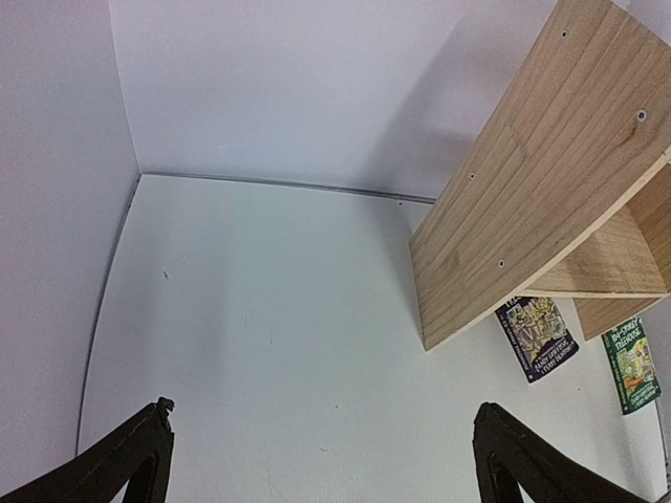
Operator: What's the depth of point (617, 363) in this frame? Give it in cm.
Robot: 54.3 cm.
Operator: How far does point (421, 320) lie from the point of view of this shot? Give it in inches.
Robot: 21.0 in.
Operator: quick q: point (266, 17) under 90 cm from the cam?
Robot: Yes.
